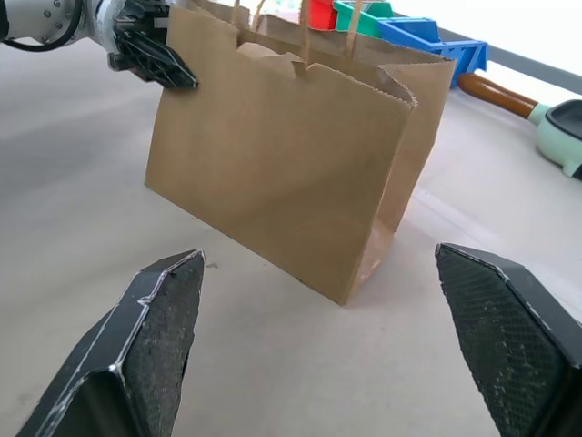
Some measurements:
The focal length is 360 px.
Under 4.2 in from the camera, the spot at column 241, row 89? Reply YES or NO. NO
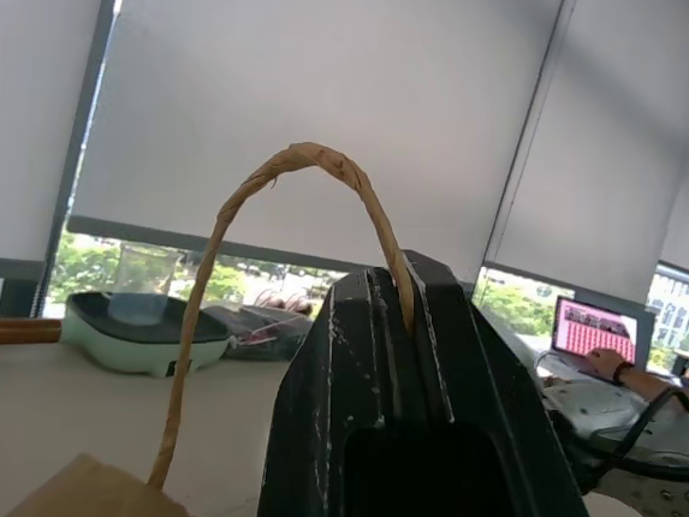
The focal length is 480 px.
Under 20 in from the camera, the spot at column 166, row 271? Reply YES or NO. NO
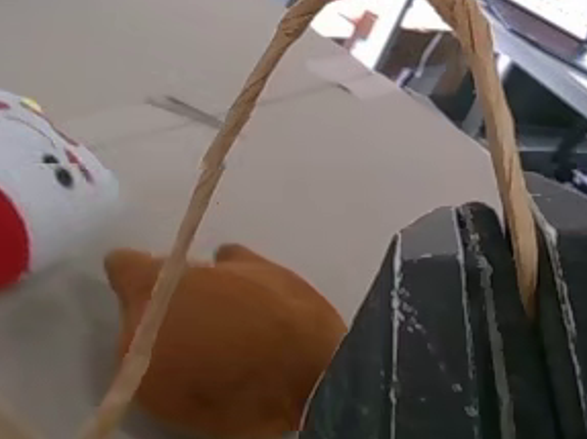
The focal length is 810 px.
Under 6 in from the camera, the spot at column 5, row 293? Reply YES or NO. NO
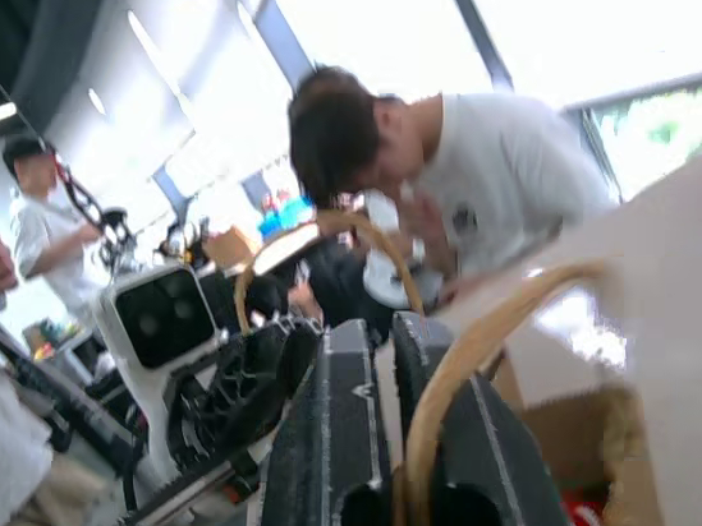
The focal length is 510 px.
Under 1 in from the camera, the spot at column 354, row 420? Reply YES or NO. NO
